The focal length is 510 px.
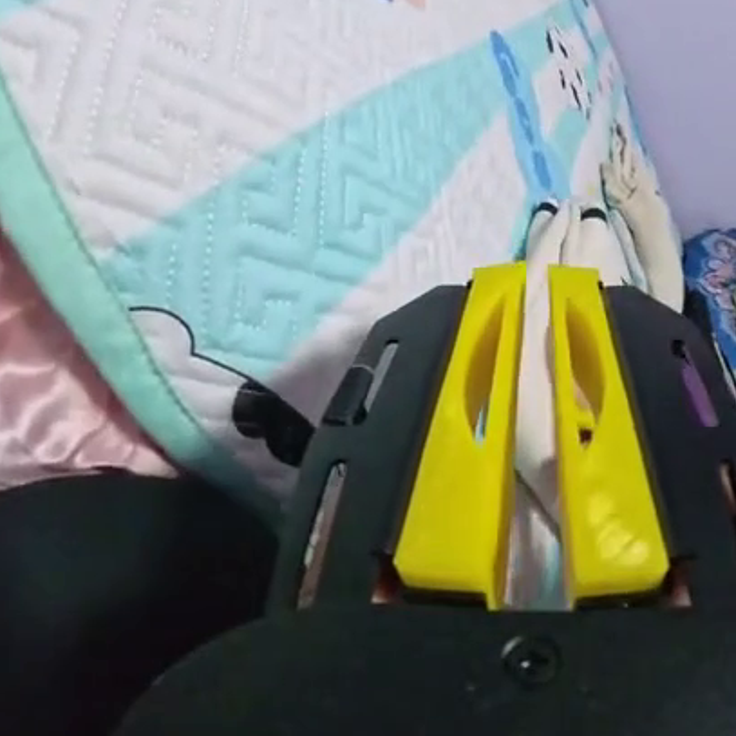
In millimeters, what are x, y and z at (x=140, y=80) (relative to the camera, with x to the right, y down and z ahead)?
(-103, -109, 187)

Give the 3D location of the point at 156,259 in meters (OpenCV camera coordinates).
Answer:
(-0.090, -0.040, 0.208)

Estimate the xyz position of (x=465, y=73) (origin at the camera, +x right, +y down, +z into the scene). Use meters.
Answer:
(0.079, -0.277, 0.424)

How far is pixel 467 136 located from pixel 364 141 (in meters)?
0.170

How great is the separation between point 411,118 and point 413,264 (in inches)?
4.27

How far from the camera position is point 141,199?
19.9 centimetres

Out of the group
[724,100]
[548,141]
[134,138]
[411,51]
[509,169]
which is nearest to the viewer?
[134,138]

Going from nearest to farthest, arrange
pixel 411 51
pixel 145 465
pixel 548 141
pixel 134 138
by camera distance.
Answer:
pixel 134 138
pixel 145 465
pixel 411 51
pixel 548 141

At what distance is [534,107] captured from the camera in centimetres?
63.2

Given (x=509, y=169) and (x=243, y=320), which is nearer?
(x=243, y=320)

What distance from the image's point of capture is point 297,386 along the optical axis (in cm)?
25.3

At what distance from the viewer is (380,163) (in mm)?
289

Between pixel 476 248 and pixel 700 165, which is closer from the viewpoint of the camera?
pixel 476 248

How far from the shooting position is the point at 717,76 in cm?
144.4

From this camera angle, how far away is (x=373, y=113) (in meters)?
0.286

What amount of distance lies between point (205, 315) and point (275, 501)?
0.323 feet

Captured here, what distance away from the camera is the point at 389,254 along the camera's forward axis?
28.9 centimetres

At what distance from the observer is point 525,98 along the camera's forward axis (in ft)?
1.960

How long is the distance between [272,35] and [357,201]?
0.328 feet

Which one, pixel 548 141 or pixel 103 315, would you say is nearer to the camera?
pixel 103 315

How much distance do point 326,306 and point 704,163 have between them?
2185mm

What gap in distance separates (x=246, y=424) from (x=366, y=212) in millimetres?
128

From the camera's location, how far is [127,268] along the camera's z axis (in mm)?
202
